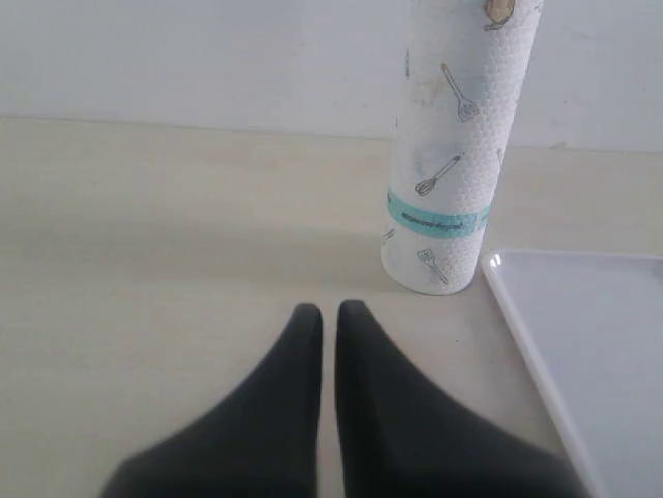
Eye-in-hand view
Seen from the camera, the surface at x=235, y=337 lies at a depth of thirty-seven centimetres.
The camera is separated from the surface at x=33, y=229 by forty-six centimetres.
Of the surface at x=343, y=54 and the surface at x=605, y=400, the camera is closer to the surface at x=605, y=400.
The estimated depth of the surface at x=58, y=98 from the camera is sixty-six centimetres.
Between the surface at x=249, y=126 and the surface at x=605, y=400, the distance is fifty-one centimetres.
